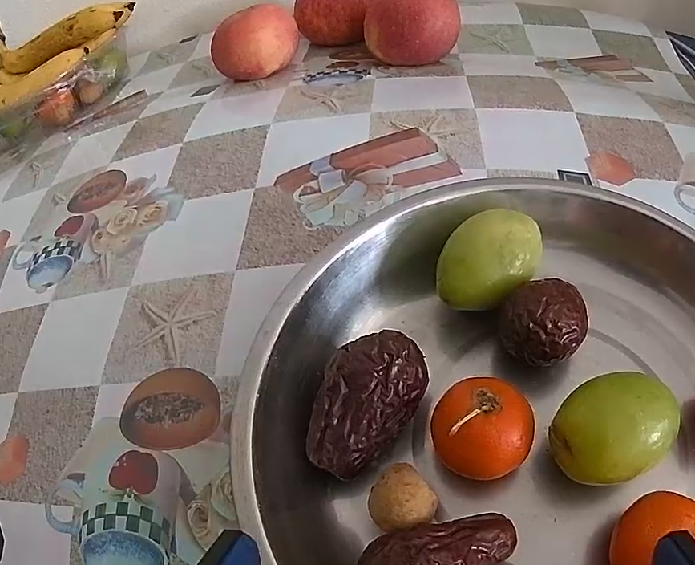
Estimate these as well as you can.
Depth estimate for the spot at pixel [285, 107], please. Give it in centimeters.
33 cm.
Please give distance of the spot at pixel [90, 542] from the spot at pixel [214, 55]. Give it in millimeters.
351 mm.
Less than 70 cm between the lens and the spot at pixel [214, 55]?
Yes.
